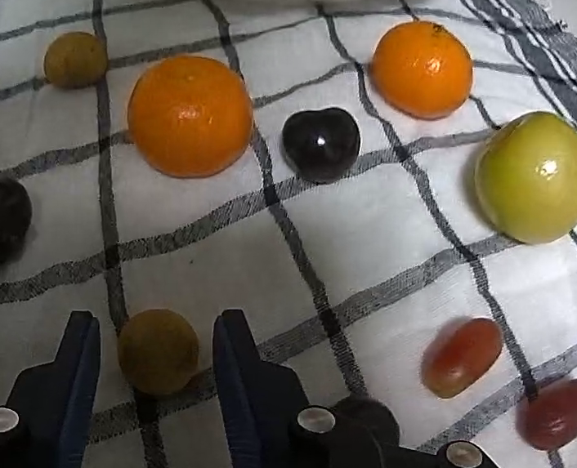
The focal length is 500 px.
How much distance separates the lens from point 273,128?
200 mm

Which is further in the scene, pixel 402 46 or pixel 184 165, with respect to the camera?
pixel 402 46

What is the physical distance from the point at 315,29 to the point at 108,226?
0.514 feet

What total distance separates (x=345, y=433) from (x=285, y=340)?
0.070 meters

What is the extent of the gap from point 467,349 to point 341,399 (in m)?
0.040

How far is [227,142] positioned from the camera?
0.168m

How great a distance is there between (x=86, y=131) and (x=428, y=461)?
171 millimetres

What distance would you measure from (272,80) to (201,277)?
10.5 centimetres

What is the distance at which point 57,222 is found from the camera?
0.159m

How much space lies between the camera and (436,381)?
0.143m

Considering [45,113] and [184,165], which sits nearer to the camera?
[184,165]

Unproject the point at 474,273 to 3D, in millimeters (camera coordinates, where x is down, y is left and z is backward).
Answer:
(15, -68, -173)

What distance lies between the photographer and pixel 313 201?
183 mm

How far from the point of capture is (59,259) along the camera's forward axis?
151mm

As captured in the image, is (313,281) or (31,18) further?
(31,18)

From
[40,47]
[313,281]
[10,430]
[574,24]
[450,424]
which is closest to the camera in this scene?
[10,430]

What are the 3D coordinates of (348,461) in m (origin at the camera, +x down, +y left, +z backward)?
(0.035, -0.011, -0.074)

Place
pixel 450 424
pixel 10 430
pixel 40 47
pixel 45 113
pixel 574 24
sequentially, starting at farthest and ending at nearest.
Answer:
pixel 574 24
pixel 40 47
pixel 45 113
pixel 450 424
pixel 10 430

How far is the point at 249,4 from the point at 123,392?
8.50 inches

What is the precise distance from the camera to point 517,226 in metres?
0.172

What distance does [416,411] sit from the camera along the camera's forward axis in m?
0.142

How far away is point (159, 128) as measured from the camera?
16.1 centimetres

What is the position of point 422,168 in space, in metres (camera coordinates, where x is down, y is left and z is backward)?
(-0.025, -0.056, -0.201)
